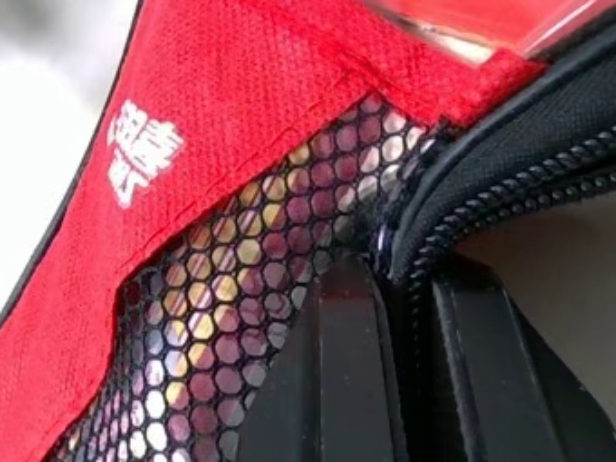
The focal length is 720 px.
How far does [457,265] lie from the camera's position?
0.271 feet

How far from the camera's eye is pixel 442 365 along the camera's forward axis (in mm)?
70

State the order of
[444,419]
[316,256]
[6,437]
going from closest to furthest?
[444,419] → [316,256] → [6,437]

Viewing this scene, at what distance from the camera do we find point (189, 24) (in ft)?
0.37

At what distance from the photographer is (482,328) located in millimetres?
71

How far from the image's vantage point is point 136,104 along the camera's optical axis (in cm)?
11.6

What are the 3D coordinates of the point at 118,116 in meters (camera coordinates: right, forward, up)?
(-0.031, 0.118, 0.019)

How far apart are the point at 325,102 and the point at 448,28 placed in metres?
0.03

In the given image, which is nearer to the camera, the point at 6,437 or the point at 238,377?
the point at 238,377

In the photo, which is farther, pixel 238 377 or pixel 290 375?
pixel 238 377

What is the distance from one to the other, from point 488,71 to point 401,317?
0.03 m

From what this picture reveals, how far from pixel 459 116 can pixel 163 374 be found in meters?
0.06

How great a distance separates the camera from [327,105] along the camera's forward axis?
0.10m

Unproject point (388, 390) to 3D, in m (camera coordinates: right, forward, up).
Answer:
(0.008, 0.067, -0.015)

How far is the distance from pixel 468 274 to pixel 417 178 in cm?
1.4

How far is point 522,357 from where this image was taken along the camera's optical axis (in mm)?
68

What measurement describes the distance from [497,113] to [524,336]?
25 mm

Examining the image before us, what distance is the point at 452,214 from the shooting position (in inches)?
3.18

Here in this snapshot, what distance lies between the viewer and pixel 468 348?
0.226 ft

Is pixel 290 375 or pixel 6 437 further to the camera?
pixel 6 437

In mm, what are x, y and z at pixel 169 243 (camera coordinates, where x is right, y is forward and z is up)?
(-21, 108, -2)

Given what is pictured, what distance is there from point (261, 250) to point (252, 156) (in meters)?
0.01

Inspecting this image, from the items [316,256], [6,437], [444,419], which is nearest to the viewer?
[444,419]
